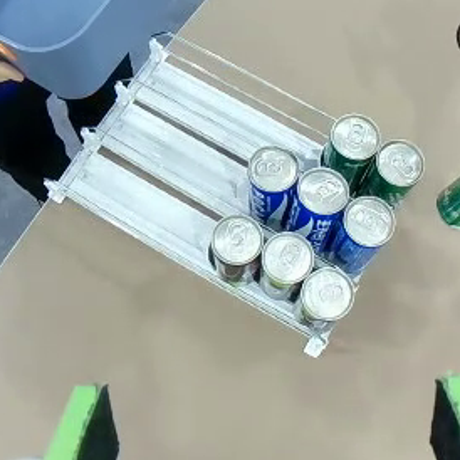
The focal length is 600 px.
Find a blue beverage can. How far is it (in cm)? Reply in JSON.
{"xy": [274, 165], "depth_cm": 57.4}
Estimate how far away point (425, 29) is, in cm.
80.3
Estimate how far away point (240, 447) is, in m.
0.641
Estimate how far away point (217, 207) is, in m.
0.714
